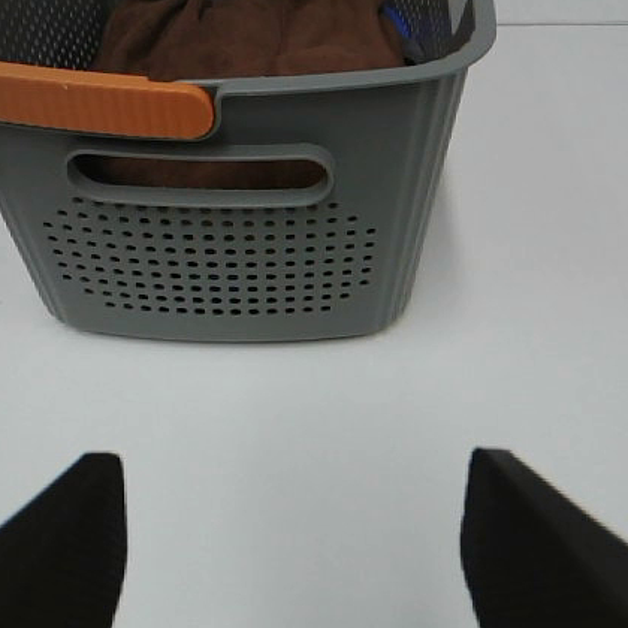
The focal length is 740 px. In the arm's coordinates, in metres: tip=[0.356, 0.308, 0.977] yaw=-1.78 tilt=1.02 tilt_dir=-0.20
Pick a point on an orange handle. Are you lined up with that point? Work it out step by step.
Orange handle: at (41, 96)
Going straight down, the gripper lands: below the image
Gap right in the image ≈ -0.100 m
Gap up in the image ≈ 0.204 m
Image right, in the arm's axes = (cos(yaw), sin(yaw)) = (cos(-1.78), sin(-1.78)) = (-0.208, -0.978)
Image up, in the arm's axes = (-sin(yaw), cos(yaw)) = (0.978, -0.208)
Move = gap right · image right + gap up · image up = -0.100 · (-0.208, -0.978) + 0.204 · (0.978, -0.208) = (0.220, 0.055) m
Goal = tip + move = (0.356, 0.308) + (0.220, 0.055) = (0.576, 0.363) m
Distance to move = √(0.220² + 0.055²) = 0.227 m
Lined up (within 0.02 m)? 0.227 ≥ 0.02, so no
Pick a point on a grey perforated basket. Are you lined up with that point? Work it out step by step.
Grey perforated basket: at (220, 253)
Going straight down, the gripper lands: below the image
Gap right in the image ≈ -0.033 m
Gap up in the image ≈ 0.204 m
Image right, in the arm's axes = (cos(yaw), sin(yaw)) = (cos(-1.78), sin(-1.78)) = (-0.208, -0.978)
Image up, in the arm's axes = (-sin(yaw), cos(yaw)) = (0.978, -0.208)
Move = gap right · image right + gap up · image up = -0.033 · (-0.208, -0.978) + 0.204 · (0.978, -0.208) = (0.206, -0.010) m
Goal = tip + move = (0.356, 0.308) + (0.206, -0.010) = (0.562, 0.298) m
Distance to move = √(0.206² + (-0.010)²) = 0.206 m
Lined up (within 0.02 m)? 0.206 ≥ 0.02, so no
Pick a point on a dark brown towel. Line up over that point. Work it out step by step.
Dark brown towel: at (251, 38)
Going straight down, the gripper lands: below the image
Gap right in the image ≈ -0.023 m
Gap up in the image ≈ 0.390 m
Image right, in the arm's axes = (cos(yaw), sin(yaw)) = (cos(-1.78), sin(-1.78)) = (-0.208, -0.978)
Image up, in the arm's axes = (-sin(yaw), cos(yaw)) = (0.978, -0.208)
Move = gap right · image right + gap up · image up = -0.023 · (-0.208, -0.978) + 0.390 · (0.978, -0.208) = (0.386, -0.059) m
Goal = tip + move = (0.356, 0.308) + (0.386, -0.059) = (0.742, 0.249) m
Distance to move = √(0.386² + (-0.059)²) = 0.390 m
Lined up to begin with (within 0.02 m)? 0.390 ≥ 0.02, so no
